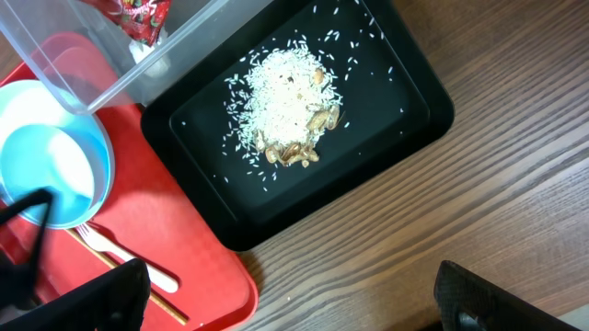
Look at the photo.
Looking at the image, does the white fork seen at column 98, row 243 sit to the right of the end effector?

no

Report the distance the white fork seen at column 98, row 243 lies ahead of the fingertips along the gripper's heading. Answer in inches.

9.4 in

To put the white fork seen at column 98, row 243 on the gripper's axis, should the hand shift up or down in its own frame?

down

